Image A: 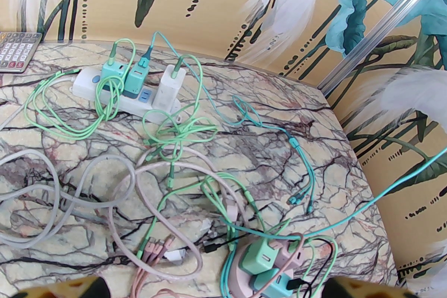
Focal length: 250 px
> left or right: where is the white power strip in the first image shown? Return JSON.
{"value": "left"}
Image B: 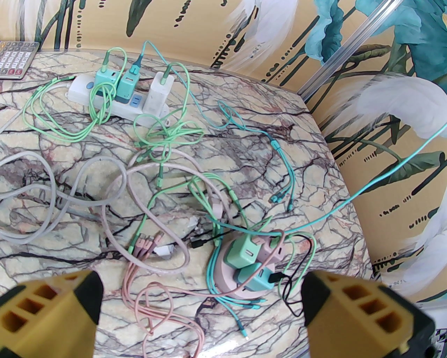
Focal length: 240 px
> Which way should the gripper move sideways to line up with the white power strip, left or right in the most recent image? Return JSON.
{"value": "left"}
